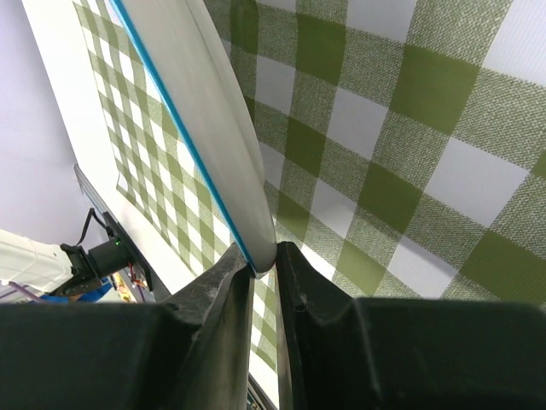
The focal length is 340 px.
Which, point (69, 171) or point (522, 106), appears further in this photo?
point (69, 171)

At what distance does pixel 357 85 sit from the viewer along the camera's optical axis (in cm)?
13.2

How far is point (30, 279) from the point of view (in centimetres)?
50.6

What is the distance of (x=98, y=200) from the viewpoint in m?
0.718

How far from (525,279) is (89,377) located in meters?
0.131

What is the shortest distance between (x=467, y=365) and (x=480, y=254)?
0.107 m

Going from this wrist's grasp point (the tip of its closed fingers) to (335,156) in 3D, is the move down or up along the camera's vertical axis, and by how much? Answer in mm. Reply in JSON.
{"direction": "up", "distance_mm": 40}

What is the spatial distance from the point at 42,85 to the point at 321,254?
73.3 centimetres

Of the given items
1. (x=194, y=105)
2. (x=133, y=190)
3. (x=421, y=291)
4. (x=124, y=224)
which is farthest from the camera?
(x=124, y=224)

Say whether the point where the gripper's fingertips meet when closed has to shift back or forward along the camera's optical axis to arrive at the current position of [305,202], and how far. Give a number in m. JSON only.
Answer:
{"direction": "forward", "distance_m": 0.035}

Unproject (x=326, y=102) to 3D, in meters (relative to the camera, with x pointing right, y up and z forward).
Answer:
(0.024, 0.044, 0.147)

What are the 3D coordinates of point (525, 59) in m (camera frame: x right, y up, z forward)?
(0.068, 0.038, 0.088)

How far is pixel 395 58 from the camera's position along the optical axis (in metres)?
0.116

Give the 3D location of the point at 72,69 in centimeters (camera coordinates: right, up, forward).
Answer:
(-27.7, 18.5, 46.3)

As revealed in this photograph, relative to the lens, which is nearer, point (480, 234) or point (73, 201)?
point (480, 234)

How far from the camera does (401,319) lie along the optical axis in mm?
32

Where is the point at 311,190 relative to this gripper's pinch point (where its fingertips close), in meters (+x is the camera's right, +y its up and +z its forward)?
(0.024, 0.025, 0.027)

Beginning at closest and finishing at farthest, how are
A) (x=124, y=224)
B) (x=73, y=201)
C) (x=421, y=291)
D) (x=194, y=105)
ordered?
(x=194, y=105) → (x=421, y=291) → (x=124, y=224) → (x=73, y=201)

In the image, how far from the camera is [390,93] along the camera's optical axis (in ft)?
0.402

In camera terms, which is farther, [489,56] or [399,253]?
[399,253]

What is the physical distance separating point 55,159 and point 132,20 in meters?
0.841

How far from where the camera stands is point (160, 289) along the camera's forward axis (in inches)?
23.09

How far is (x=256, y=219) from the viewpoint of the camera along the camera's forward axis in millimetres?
107

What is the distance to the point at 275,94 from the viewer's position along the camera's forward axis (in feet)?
0.553

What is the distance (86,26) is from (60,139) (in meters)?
0.487

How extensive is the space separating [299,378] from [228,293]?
0.091ft

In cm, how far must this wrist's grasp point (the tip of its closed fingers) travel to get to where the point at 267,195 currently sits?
6.4
